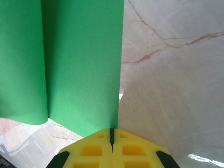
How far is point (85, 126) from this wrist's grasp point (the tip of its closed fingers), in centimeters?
2.6

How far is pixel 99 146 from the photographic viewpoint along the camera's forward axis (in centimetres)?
7.0

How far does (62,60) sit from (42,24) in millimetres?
25

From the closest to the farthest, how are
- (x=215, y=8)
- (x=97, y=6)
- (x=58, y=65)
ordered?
(x=215, y=8) → (x=97, y=6) → (x=58, y=65)

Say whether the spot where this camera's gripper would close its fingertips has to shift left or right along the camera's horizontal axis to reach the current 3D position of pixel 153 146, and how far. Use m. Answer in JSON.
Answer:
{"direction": "right", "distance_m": 0.019}

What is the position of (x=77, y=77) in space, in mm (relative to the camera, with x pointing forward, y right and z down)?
(91, -22, -4)

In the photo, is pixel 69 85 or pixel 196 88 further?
pixel 69 85

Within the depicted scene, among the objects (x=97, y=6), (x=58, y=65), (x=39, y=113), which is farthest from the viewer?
(x=39, y=113)

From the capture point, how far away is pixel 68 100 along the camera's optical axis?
0.107 meters

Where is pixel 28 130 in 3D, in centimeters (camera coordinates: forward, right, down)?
(18.4, -11.1, 6.2)

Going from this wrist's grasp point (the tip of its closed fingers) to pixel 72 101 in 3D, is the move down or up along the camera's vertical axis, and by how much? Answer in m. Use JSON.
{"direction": "up", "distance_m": 0.022}

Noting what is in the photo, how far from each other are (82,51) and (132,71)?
0.107 feet

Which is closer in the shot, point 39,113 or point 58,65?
point 58,65

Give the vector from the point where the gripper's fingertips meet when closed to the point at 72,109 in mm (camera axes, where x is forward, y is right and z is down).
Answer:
(16, -32, -15)

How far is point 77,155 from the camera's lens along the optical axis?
61 millimetres

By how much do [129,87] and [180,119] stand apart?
2.9cm

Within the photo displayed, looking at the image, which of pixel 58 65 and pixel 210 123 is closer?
pixel 210 123

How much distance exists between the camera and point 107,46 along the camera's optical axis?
7.0cm

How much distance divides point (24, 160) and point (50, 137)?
16.7 cm

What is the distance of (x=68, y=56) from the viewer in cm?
8.8

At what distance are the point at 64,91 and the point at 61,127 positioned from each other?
4.6 cm

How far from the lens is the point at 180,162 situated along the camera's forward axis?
0.074 m

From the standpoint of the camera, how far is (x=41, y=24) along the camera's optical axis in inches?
3.44

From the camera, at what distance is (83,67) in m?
0.085

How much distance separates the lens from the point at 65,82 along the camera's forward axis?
0.101 metres

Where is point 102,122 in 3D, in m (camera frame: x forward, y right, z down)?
(0.095, -0.006, 0.026)

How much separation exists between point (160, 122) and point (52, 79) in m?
0.084
